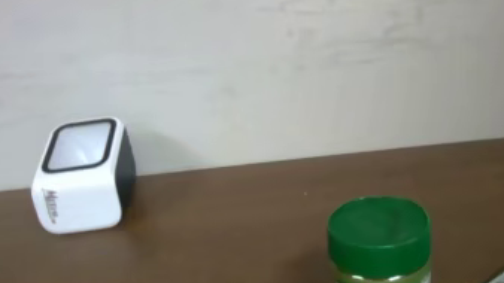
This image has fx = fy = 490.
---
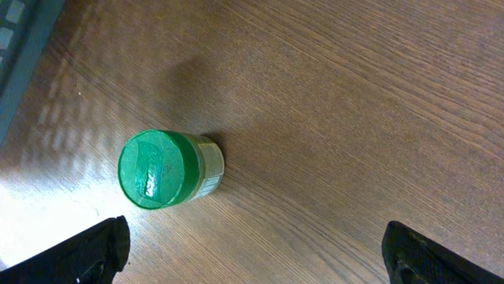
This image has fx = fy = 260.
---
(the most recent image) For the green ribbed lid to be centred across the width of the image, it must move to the right.
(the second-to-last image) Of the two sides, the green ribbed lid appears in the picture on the right.
